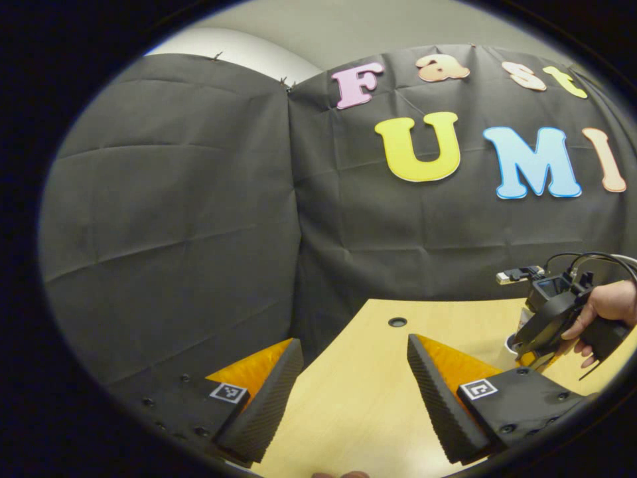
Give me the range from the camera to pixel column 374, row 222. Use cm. 98 cm
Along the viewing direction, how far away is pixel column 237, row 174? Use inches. 39 in
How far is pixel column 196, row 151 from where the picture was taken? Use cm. 81 cm
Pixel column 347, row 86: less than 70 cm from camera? No
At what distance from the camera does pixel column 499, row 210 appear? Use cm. 62 cm
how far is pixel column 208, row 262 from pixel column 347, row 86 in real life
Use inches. 54 in
